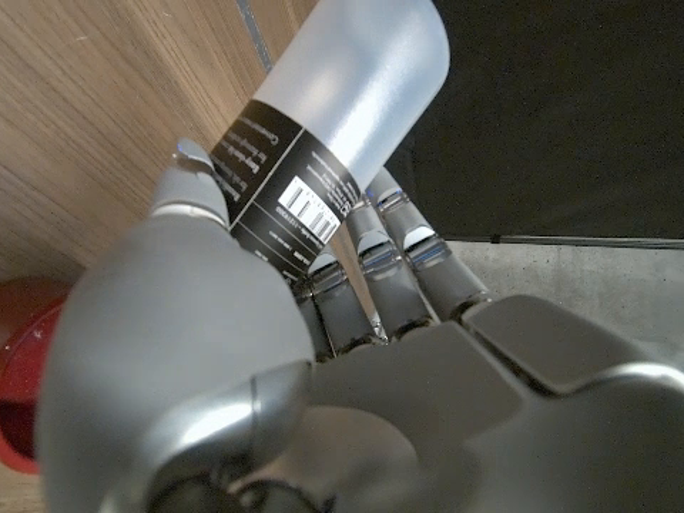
How far from the camera would you say the oil cruet located at column 332, row 120 is? Use a full sentence.

The camera sees the oil cruet located at column 332, row 120 at a depth of 10.1 cm.

What's the depth to point column 681, row 281? Use a full sentence.

The estimated depth of point column 681, row 281 from the camera is 94.4 cm.

Depth reading at point column 622, row 208? Use a full sentence.

The range from the camera to point column 622, row 208 is 82.6 cm.

point column 101, row 27 further than 40 cm from cam
True or false?

False

Estimate the distance from the camera to point column 506, row 264. Use a full sentence.

Seen from the camera, point column 506, row 264 lies at a depth of 108.8 cm.

point column 612, row 271 or point column 582, row 103 nearer to camera
Use a full sentence.

In the comparison between point column 612, row 271 and point column 582, row 103, the closer to the camera is point column 582, row 103.

What is the distance between the camera and point column 379, row 36? Use a full sentence.

Point column 379, row 36 sits 10.0 cm from the camera.

How far is the oil cruet located at column 332, row 120 from point column 622, row 208? Use a full sentence.

The distance of the oil cruet located at column 332, row 120 from point column 622, row 208 is about 99.3 cm.

